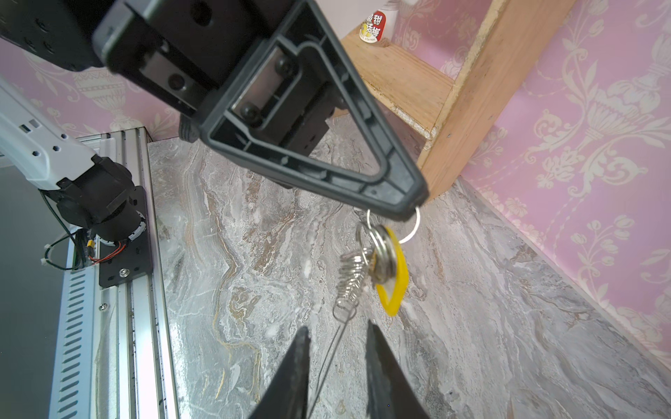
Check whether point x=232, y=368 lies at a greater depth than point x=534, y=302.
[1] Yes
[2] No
[2]
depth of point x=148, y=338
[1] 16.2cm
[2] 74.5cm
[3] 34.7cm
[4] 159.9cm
[3]
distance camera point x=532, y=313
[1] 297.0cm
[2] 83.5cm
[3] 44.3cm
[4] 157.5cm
[3]
